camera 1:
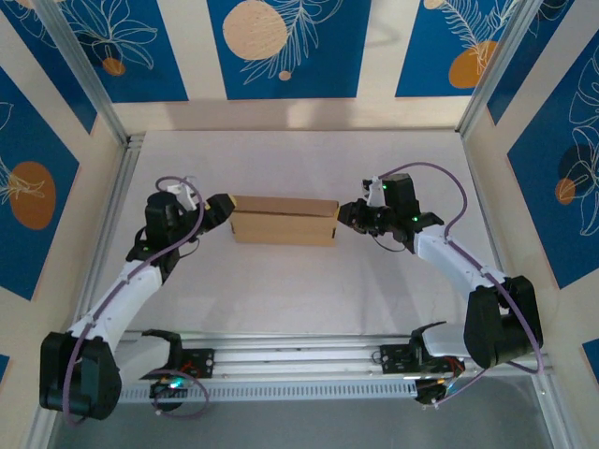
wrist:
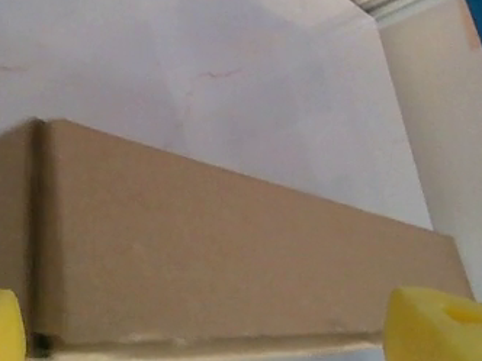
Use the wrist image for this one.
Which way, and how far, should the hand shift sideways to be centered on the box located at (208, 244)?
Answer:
Right 2 mm
